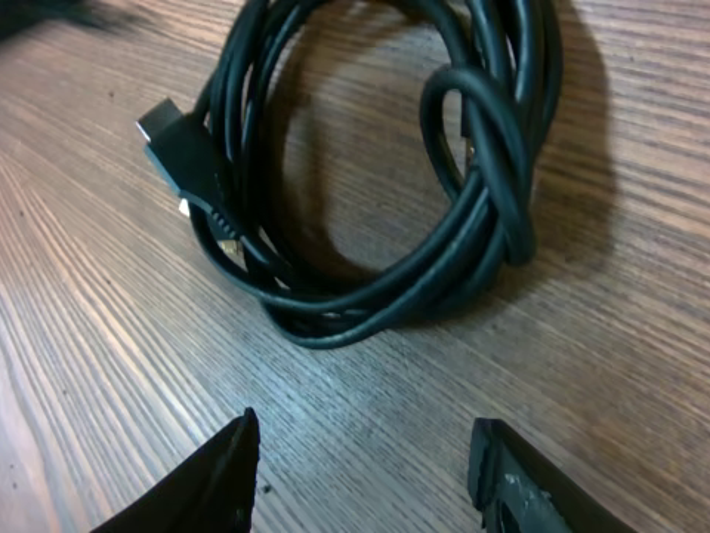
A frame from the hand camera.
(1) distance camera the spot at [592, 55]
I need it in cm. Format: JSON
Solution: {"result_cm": 11.1}
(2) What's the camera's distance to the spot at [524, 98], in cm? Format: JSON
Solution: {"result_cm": 10.3}
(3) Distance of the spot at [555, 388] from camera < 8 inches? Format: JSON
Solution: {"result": true}
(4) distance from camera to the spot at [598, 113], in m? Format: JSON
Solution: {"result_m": 0.110}
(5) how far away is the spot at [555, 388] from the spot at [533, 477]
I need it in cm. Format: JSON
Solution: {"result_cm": 4.9}
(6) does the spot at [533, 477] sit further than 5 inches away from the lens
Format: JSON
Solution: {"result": false}
